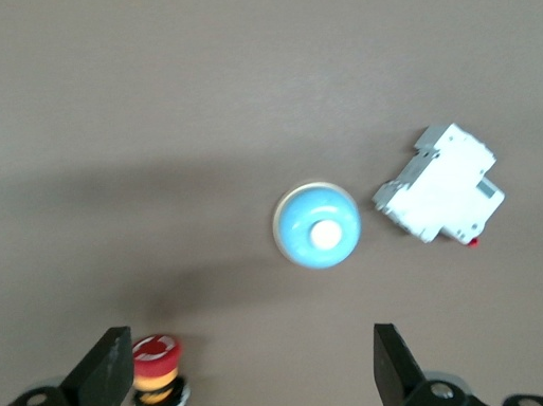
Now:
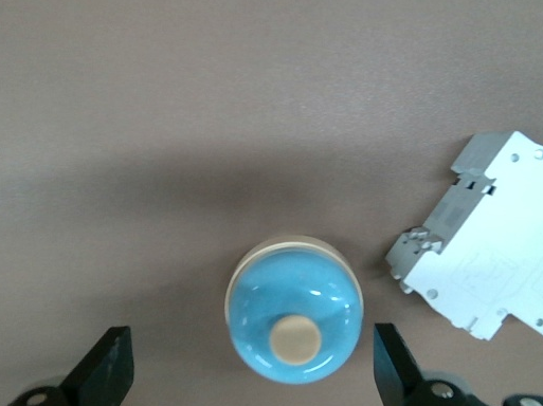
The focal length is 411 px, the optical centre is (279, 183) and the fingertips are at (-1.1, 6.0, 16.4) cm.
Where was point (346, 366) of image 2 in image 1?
[352, 257]
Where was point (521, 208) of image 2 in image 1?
[452, 167]
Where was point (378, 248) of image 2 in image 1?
[368, 192]
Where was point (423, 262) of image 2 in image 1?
[397, 195]
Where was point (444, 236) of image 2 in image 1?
[409, 181]
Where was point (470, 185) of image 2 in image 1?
[425, 154]
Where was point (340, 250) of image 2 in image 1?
[346, 190]
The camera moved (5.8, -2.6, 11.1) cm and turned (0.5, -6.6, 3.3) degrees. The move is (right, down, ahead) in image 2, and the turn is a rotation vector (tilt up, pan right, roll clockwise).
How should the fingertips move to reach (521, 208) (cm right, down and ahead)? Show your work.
In image 1: (452, 167)
Lens distortion: small
With the camera's turn undone = (452, 167) rotated by (-0.5, 6.6, -3.3) degrees = (510, 158)
Shift in y = 158 - 208 = -50 px
Pixels from centre = 158 - 183 = -25 px
Depth = (focal length * move down - pixels from centre * move ahead) / shift = (411 * (-2.6) - (-25) * 11.1) / (-50) = (-1068.6 - (-277.5)) / (-50) = -791.1 / (-50) = 15.8 cm
Right of the camera = (x - centre x) * depth / focal length = (521 - 279) * 15.8 / 411 = 9.3 cm
Down from the camera = (y - centre y) * depth / focal length = (208 - 183) * 15.8 / 411 = 1.0 cm
From the fingertips = (right, down, depth) - fingertips = (9.3, 1.0, 15.8) - (-1.1, 6.0, 16.4) = (10.4, -5.0, -0.6) cm
Between the fingers? no
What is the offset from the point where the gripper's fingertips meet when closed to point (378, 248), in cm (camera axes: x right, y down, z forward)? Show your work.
In image 1: (368, 192)
Lens distortion: small
With the camera's turn undone = (368, 192) rotated by (-0.5, 6.6, -3.3) degrees = (420, 189)
Shift in y = 189 - 248 = -59 px
Pixels from centre = 189 - 183 = 6 px
Depth = (focal length * move down - pixels from centre * move ahead) / shift = (411 * (-2.6) - 6 * 11.1) / (-59) = (-1068.6 - 66.6) / (-59) = -1135.2 / (-59) = 19.2 cm
Right of the camera = (x - centre x) * depth / focal length = (378 - 279) * 19.2 / 411 = 4.6 cm
Down from the camera = (y - centre y) * depth / focal length = (248 - 183) * 19.2 / 411 = 3.0 cm
From the fingertips = (right, down, depth) - fingertips = (4.6, 3.0, 19.2) - (-1.1, 6.0, 16.4) = (5.7, -3.0, 2.8) cm
Between the fingers? no
